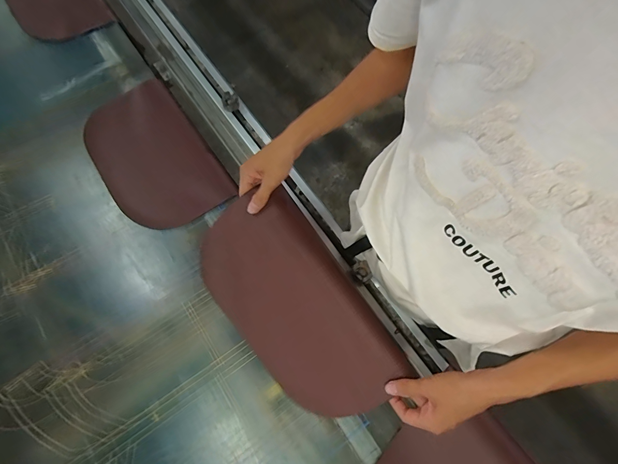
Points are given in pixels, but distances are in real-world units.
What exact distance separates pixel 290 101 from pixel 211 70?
1300mm

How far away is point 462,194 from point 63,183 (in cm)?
77.0

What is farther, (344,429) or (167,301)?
(167,301)

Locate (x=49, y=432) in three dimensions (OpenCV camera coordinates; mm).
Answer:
(-417, 321, 514)

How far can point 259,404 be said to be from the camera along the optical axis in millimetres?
540

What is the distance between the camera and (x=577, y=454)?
1.379m

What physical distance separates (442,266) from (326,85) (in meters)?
1.915

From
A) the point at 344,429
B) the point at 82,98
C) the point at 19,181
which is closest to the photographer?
the point at 344,429

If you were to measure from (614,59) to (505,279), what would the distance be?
0.204 meters

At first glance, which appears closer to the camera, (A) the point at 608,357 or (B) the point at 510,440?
(A) the point at 608,357

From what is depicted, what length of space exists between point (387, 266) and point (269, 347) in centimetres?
26.6

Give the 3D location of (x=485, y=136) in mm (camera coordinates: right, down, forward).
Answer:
(144, -77, 261)

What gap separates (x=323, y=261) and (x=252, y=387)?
0.818 feet

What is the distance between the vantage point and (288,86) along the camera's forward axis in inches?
76.93

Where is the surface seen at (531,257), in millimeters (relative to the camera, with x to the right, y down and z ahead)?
(194, 23, 278)

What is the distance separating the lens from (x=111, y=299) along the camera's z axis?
1.920 ft

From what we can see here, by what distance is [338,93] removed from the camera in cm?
47.0

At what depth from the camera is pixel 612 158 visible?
7.66 inches

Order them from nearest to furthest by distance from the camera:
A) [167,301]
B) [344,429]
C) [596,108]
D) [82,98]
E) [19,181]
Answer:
[596,108]
[344,429]
[167,301]
[19,181]
[82,98]

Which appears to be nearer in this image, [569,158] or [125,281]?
[569,158]

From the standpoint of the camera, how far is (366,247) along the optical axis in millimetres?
538

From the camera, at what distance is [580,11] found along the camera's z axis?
171 millimetres

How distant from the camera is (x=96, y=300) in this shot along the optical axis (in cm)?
58.3
